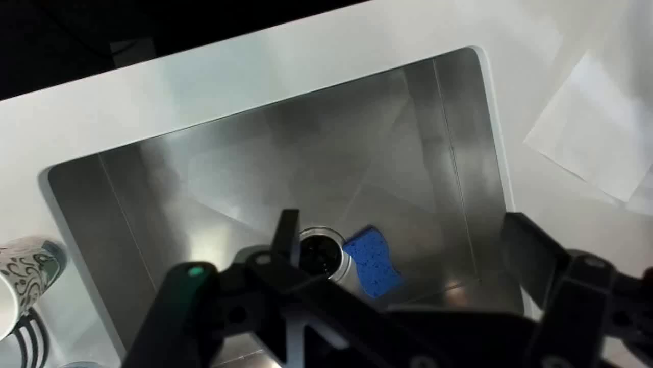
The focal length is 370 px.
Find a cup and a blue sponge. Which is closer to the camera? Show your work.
Cup: pixel (32, 257), depth ≈ 38.8 cm
Blue sponge: pixel (366, 247), depth ≈ 65.6 cm
Compare the depths: 38.8 < 65.6
Closer to the camera: cup
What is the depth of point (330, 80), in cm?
44.2
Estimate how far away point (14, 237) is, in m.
0.438
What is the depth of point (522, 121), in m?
0.487
